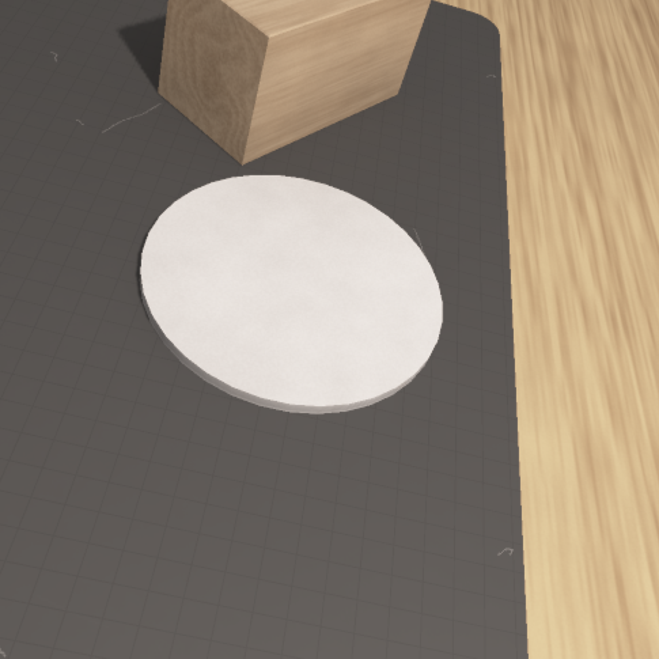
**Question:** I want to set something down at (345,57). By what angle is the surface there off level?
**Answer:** 90 deg

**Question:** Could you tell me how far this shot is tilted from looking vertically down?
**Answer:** 42 deg

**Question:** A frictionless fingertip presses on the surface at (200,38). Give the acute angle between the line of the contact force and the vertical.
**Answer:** 90 deg

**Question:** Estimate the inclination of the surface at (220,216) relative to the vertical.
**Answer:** 90 deg

